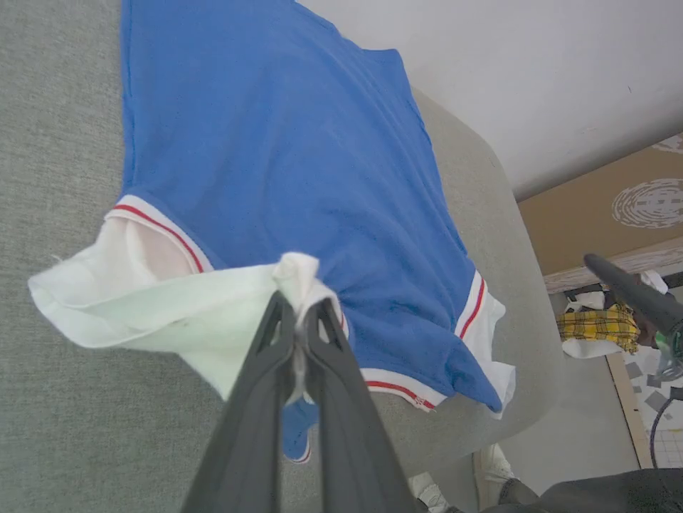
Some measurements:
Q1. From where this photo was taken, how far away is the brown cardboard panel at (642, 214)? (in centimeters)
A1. 94.1 cm.

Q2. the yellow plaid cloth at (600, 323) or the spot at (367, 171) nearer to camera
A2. The spot at (367, 171).

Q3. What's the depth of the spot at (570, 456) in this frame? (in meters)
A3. 1.290 m.

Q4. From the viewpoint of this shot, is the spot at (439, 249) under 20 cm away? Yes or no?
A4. No.

